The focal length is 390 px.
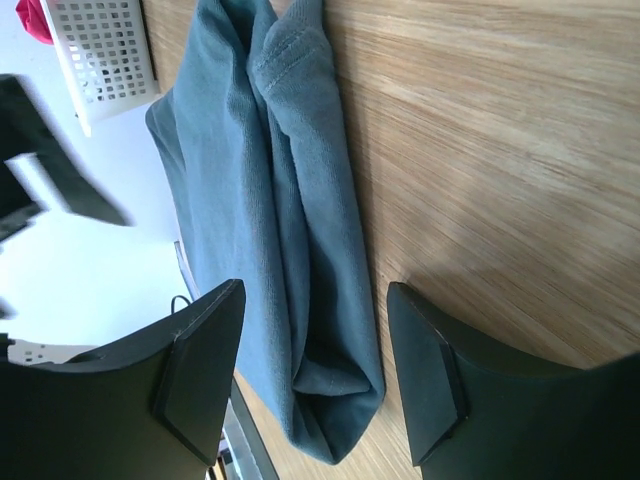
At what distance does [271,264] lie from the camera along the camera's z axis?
0.523ft

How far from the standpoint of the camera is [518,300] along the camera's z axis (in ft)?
0.337

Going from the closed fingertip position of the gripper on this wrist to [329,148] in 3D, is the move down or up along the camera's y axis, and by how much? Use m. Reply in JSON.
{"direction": "up", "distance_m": 0.051}

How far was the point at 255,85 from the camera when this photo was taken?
149 mm

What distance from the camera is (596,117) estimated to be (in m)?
0.075

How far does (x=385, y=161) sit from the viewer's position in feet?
0.450

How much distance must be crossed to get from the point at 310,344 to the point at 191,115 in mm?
132

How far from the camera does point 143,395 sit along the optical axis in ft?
0.217

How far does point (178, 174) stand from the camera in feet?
1.009

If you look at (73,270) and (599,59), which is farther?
(73,270)

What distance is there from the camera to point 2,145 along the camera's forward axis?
261mm

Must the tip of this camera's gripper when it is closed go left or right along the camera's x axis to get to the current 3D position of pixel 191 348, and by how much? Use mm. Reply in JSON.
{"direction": "left", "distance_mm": 27}

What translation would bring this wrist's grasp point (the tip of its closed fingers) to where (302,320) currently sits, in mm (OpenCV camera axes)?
(-5, 16, 17)

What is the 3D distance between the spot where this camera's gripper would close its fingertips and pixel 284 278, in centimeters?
2.0

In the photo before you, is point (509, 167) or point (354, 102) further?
point (354, 102)

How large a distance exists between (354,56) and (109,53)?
19.02 inches

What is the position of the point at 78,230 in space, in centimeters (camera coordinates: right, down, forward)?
(-51.9, -1.9, 82.9)

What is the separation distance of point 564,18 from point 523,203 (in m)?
0.039

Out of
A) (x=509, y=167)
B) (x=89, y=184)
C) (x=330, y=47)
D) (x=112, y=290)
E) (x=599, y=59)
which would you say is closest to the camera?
(x=599, y=59)

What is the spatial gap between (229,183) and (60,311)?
94.5 cm

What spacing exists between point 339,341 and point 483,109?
0.119 meters

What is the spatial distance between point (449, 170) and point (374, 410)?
119 mm

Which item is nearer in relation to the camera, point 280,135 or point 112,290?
point 280,135

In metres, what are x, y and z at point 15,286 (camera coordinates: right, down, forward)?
(-0.653, 0.100, 0.826)

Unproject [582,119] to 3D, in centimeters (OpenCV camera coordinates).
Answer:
(5.2, -2.4, 7.7)

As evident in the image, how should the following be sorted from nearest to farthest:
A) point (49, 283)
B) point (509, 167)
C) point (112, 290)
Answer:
point (509, 167), point (49, 283), point (112, 290)

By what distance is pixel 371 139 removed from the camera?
0.141 m
